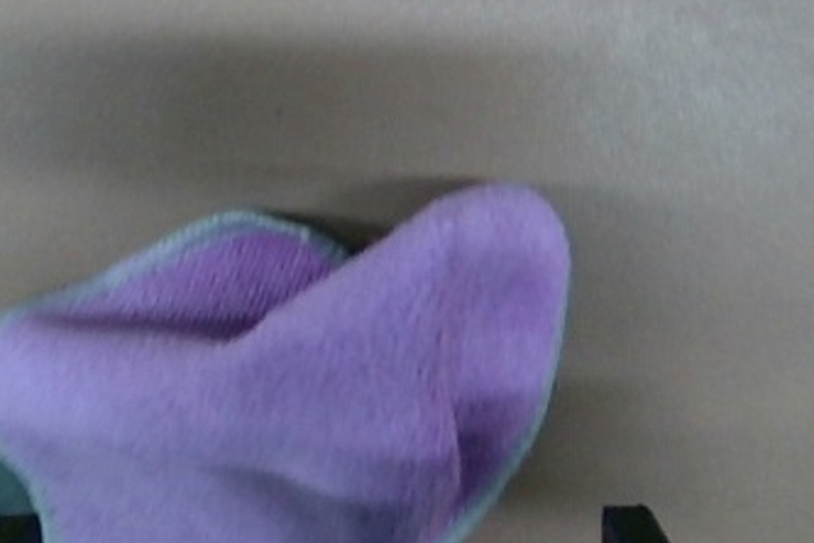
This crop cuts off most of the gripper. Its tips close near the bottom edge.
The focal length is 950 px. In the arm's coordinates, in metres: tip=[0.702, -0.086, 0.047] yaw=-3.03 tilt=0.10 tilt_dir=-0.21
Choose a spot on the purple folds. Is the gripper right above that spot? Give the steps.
Purple folds: at (265, 492)
Spot straight below the gripper: (341, 479)
Error right in the image ≈ -0.017 m
Error up in the image ≈ -0.007 m
Image right, in the arm's axes = (cos(yaw), sin(yaw)) = (cos(-3.03), sin(-3.03)) = (-0.994, -0.111)
Image up, in the arm's axes = (-sin(yaw), cos(yaw)) = (0.111, -0.994)
Move = error right · image right + error up · image up = -0.017 · (-0.994, -0.111) + (-0.007) · (0.111, -0.994) = (0.016, 0.009) m
Target = tip + move = (0.702, -0.086) + (0.016, 0.009) = (0.718, -0.077) m
Distance to move = √(0.016² + 0.009²) = 0.018 m
Lined up (within 0.02 m)? 0.018 < 0.02, so yes
